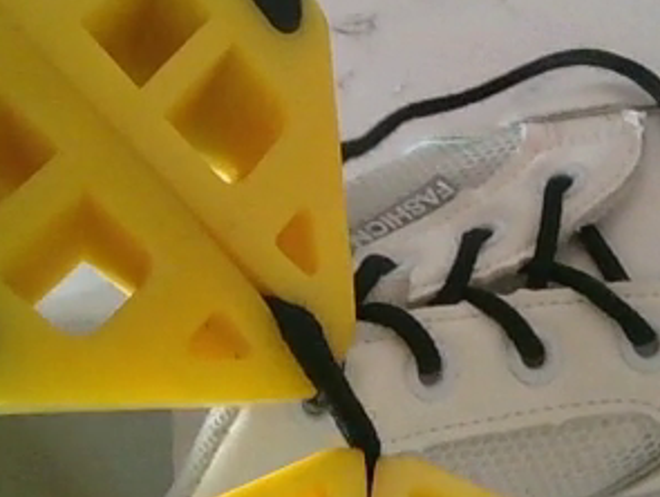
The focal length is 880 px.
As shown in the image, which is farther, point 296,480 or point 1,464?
point 1,464

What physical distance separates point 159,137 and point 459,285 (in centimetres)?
7.9

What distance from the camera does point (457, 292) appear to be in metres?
0.147

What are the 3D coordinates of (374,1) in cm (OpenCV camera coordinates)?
(1.3, -7.5, 26.0)

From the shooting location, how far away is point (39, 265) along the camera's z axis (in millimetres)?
79

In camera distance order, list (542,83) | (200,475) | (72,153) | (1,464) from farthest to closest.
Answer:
(542,83) → (1,464) → (200,475) → (72,153)

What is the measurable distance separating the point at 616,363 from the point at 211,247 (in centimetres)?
8.8

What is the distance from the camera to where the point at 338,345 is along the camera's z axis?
0.303 feet

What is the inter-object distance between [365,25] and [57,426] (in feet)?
0.453

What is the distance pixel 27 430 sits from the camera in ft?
0.701

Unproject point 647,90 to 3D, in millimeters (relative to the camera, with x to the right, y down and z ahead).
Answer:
(65, -32, 177)

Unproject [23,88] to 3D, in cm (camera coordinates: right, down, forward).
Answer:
(-2.6, -1.4, 7.4)

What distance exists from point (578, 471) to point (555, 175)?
0.176 feet

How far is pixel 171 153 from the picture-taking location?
80 millimetres

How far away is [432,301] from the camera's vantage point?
0.147 meters

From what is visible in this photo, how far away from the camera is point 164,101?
0.080 meters

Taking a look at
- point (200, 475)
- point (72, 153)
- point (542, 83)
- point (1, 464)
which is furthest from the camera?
point (542, 83)

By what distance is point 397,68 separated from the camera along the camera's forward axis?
249 millimetres

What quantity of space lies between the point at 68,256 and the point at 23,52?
1.9 centimetres

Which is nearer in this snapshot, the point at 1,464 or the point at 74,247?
the point at 74,247

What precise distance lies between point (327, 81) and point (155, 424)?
140 mm

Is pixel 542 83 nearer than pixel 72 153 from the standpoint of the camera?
No

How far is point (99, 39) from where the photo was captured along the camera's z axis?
8.0 centimetres
